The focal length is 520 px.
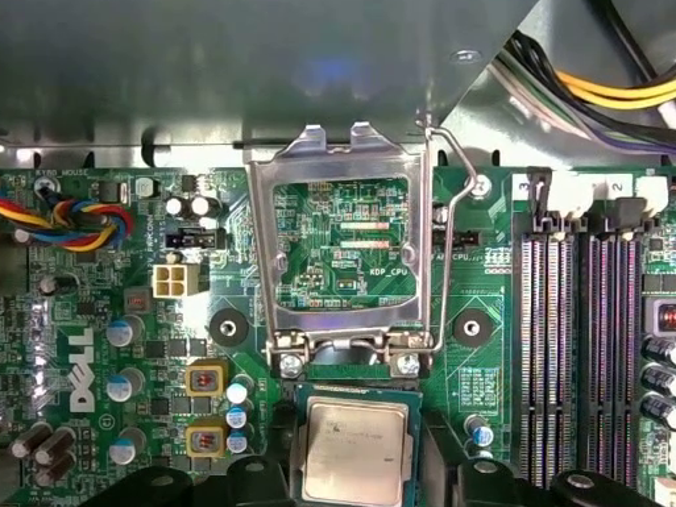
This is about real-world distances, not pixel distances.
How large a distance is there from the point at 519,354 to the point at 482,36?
0.346 feet

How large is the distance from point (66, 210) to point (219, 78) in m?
0.068

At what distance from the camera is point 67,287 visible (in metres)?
0.158

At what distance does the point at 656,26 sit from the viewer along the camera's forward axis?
17.1 cm

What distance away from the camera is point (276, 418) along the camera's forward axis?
0.487ft

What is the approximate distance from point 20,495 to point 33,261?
2.96 inches

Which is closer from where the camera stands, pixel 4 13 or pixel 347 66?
pixel 4 13

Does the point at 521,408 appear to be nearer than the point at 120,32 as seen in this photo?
No

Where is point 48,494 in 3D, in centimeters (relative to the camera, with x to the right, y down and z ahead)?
(-9.3, 7.7, 16.4)

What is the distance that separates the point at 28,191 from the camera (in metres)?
0.163

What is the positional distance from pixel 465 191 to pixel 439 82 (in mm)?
42

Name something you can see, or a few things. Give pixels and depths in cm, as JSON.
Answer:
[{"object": "dark square socket", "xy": [298, 393], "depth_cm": 15.8}, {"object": "small flat square cpu", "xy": [355, 453], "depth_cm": 15.5}, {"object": "green motherboard", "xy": [92, 320], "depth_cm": 16.3}]

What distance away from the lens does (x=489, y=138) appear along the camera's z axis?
0.171 metres

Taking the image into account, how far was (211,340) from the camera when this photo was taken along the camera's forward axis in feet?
0.535

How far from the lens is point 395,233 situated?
6.38 inches

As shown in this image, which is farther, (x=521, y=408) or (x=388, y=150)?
(x=521, y=408)

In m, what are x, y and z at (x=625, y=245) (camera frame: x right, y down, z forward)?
(0.086, -0.002, 0.156)

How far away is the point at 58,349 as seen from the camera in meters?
0.163
